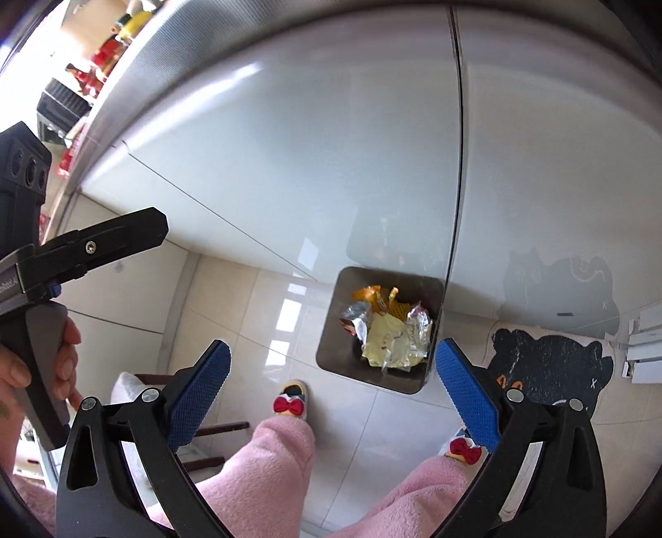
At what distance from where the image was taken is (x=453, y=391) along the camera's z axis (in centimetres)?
8.6

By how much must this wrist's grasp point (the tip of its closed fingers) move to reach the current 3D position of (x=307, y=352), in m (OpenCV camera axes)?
(-0.081, 0.242, 0.712)

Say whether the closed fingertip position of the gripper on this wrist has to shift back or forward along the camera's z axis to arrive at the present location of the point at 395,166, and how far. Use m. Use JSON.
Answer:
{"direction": "forward", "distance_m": 0.043}

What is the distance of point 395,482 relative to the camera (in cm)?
58.4

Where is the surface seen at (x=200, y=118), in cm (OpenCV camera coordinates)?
(-10.8, -12.6, 16.2)

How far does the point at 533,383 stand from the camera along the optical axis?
524mm

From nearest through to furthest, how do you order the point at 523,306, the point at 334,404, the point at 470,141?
the point at 470,141
the point at 523,306
the point at 334,404

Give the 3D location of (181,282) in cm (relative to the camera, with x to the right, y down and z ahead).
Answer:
(-75.2, 5.5, 113.1)

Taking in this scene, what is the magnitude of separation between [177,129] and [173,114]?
0.02 metres

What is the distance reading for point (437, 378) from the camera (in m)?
0.66

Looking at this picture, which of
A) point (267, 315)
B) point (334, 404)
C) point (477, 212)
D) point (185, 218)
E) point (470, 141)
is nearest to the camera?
point (470, 141)

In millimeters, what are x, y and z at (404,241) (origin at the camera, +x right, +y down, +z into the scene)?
(91, -37, 300)

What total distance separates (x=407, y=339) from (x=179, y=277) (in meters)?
1.12

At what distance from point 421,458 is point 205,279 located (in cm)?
118.2

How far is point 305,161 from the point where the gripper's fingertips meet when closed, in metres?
0.15

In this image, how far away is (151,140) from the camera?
201 millimetres

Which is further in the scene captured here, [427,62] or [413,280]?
[413,280]

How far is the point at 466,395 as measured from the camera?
7.5 centimetres

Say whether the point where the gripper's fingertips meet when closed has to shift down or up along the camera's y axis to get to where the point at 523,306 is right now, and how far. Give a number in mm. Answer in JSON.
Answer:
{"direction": "down", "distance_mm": 32}

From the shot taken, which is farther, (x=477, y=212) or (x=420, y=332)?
(x=420, y=332)

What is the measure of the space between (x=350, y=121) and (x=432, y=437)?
807mm

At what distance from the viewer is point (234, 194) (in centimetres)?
30.7

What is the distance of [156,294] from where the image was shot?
39.26 inches

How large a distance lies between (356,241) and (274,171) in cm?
16.1

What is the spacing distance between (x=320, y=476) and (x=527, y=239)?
917 mm

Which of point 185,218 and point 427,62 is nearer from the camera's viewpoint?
point 427,62

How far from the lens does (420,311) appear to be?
1.605 feet
